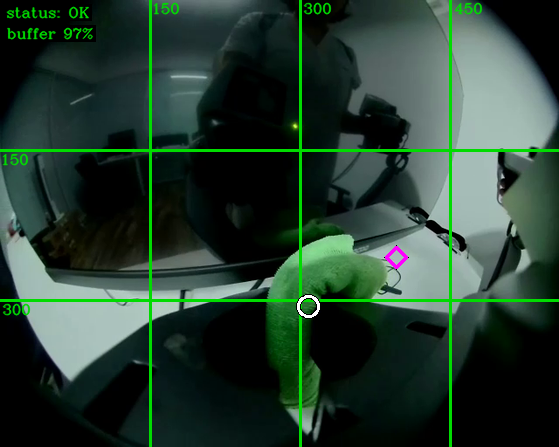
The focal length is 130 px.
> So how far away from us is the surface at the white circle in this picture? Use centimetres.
I'd say 6.6 centimetres.
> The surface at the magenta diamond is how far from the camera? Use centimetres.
I'd say 32.9 centimetres.
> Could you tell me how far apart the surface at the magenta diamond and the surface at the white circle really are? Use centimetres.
That's roughly 44.2 centimetres.
